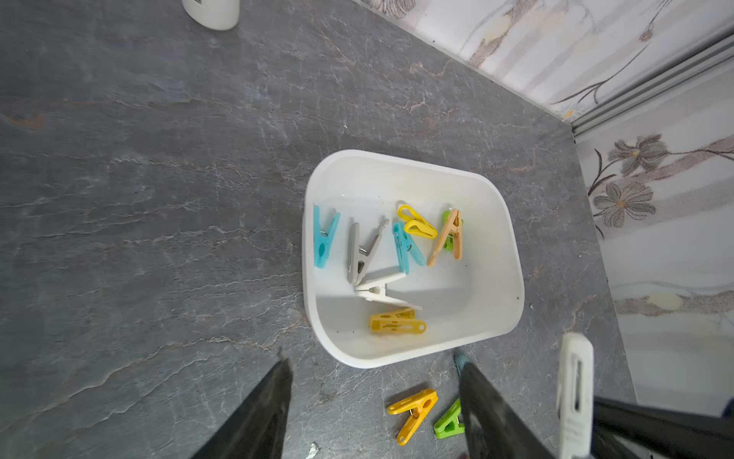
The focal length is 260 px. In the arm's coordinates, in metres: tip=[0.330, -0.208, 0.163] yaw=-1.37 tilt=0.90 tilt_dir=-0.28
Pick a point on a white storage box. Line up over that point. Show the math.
White storage box: pixel (470, 292)
Where the gripper would land: (284, 338)
Offset right in the picture ≈ 0.223 m
Offset up in the picture ≈ 0.042 m
Picture right, in the arm's axes = (cos(yaw), sin(yaw)) = (cos(-1.37), sin(-1.37)) = (0.199, -0.980)
Picture up, in the arm's axes = (-sin(yaw), cos(yaw)) = (0.980, 0.199)
Move = offset right × picture right + offset up × picture up = 0.223 × (0.199, -0.980) + 0.042 × (0.980, 0.199) = (0.086, -0.210) m
Target = tip + move = (0.330, -0.208) + (0.086, -0.210) = (0.416, -0.418) m
Distance to move = √(0.086² + (-0.210)²) = 0.227 m
Lined up to begin with (within 0.02 m)? 0.227 ≥ 0.02, so no
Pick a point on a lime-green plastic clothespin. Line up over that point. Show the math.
Lime-green plastic clothespin: pixel (447, 427)
Where the gripper would land: (284, 338)
Offset right in the picture ≈ 0.175 m
Offset up in the picture ≈ -0.090 m
Picture right, in the arm's axes = (cos(yaw), sin(yaw)) = (cos(-1.37), sin(-1.37)) = (0.199, -0.980)
Picture up, in the arm's axes = (-sin(yaw), cos(yaw)) = (0.980, 0.199)
Move = offset right × picture right + offset up × picture up = 0.175 × (0.199, -0.980) + (-0.090) × (0.980, 0.199) = (-0.053, -0.189) m
Target = tip + move = (0.330, -0.208) + (-0.053, -0.189) = (0.277, -0.397) m
Distance to move = √((-0.053)² + (-0.189)²) = 0.196 m
Lined up to begin with (within 0.02 m)? 0.196 ≥ 0.02, so no
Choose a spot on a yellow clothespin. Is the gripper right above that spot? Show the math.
Yellow clothespin: pixel (419, 227)
Where the gripper would land: (284, 338)
Offset right in the picture ≈ 0.128 m
Offset up in the picture ≈ 0.104 m
Picture right, in the arm's axes = (cos(yaw), sin(yaw)) = (cos(-1.37), sin(-1.37)) = (0.199, -0.980)
Picture up, in the arm's axes = (-sin(yaw), cos(yaw)) = (0.980, 0.199)
Move = offset right × picture right + offset up × picture up = 0.128 × (0.199, -0.980) + 0.104 × (0.980, 0.199) = (0.127, -0.105) m
Target = tip + move = (0.330, -0.208) + (0.127, -0.105) = (0.457, -0.313) m
Distance to move = √(0.127² + (-0.105)²) = 0.165 m
Lined up (within 0.02 m)? 0.165 ≥ 0.02, so no
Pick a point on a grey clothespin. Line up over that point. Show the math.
Grey clothespin: pixel (360, 257)
Where the gripper would land: (284, 338)
Offset right in the picture ≈ 0.062 m
Offset up in the picture ≈ 0.069 m
Picture right, in the arm's axes = (cos(yaw), sin(yaw)) = (cos(-1.37), sin(-1.37)) = (0.199, -0.980)
Picture up, in the arm's axes = (-sin(yaw), cos(yaw)) = (0.980, 0.199)
Move = offset right × picture right + offset up × picture up = 0.062 × (0.199, -0.980) + 0.069 × (0.980, 0.199) = (0.080, -0.047) m
Target = tip + move = (0.330, -0.208) + (0.080, -0.047) = (0.410, -0.255) m
Distance to move = √(0.080² + (-0.047)²) = 0.093 m
Lined up to begin with (within 0.02 m)? 0.093 ≥ 0.02, so no
